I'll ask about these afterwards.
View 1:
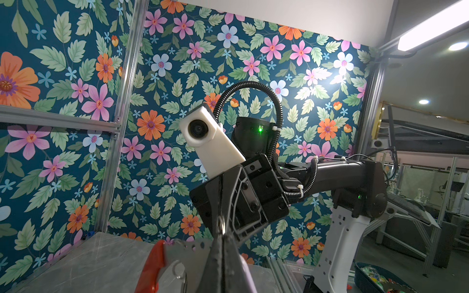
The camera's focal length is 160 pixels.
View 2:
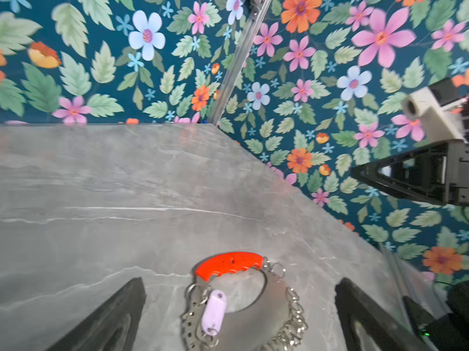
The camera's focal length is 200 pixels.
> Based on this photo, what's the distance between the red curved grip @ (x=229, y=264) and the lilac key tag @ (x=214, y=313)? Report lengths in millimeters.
67
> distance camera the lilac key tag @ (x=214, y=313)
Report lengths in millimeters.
227
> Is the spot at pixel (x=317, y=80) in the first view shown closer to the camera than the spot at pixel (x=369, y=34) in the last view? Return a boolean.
False
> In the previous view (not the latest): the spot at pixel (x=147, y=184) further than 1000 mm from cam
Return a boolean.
False
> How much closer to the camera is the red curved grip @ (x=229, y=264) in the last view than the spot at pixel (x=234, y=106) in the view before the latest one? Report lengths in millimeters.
416
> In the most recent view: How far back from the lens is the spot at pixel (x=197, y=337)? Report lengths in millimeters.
203
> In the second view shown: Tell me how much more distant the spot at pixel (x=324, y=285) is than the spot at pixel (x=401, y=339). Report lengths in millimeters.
293
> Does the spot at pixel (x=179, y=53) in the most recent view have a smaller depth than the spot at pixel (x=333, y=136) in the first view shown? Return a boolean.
True
